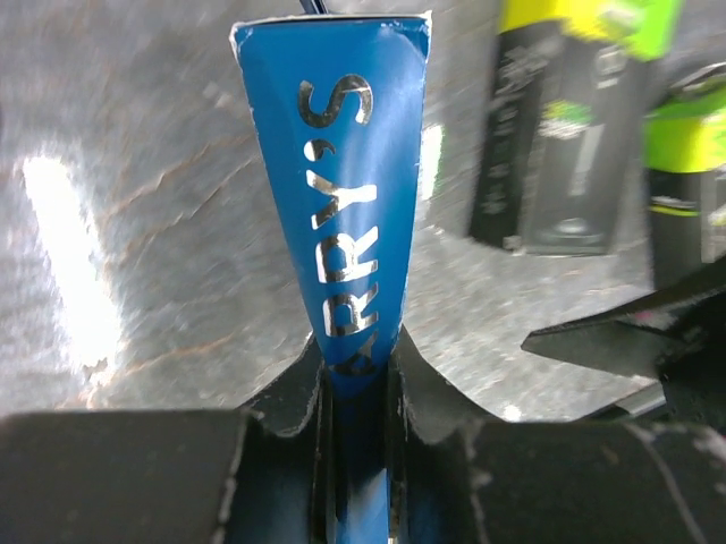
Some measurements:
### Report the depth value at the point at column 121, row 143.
0.214m

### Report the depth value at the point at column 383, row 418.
0.110m

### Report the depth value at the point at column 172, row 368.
0.255m

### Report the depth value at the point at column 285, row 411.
0.075m

